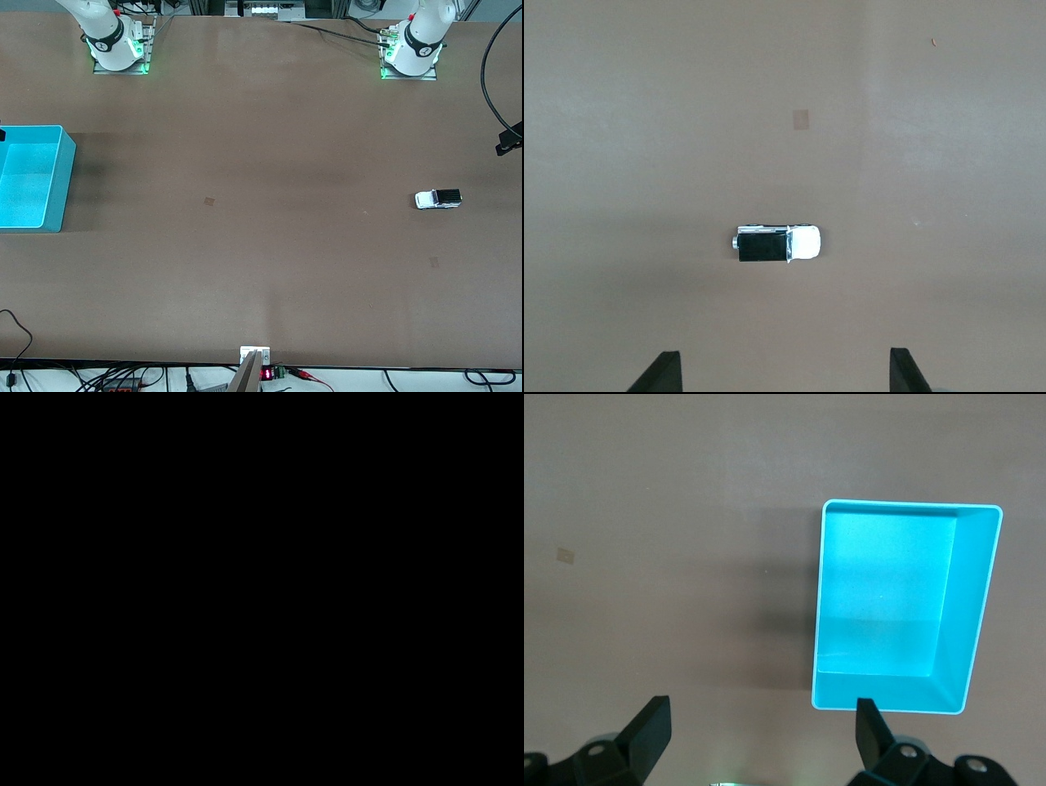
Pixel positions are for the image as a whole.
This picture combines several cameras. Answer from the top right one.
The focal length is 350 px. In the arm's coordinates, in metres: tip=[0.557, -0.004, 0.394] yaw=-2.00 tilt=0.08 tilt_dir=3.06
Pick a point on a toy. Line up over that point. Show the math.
Toy: pixel (777, 243)
Spot straight below the gripper: (796, 220)
Error right in the picture ≈ -0.028 m
Error up in the picture ≈ -0.027 m
Picture right, in the arm's axes = (cos(yaw), sin(yaw)) = (cos(-2.00), sin(-2.00)) = (-0.416, -0.909)
Picture up, in the arm's axes = (-sin(yaw), cos(yaw)) = (0.909, -0.416)
Move = error right × picture right + error up × picture up = -0.028 × (-0.416, -0.909) + (-0.027) × (0.909, -0.416) = (-0.013, 0.037) m
Target = tip + move = (0.557, -0.004) + (-0.013, 0.037) = (0.544, 0.033) m
Distance to move = √((-0.013)² + 0.037²) = 0.039 m
Lined up already (within 0.02 m)? 0.039 ≥ 0.02, so no
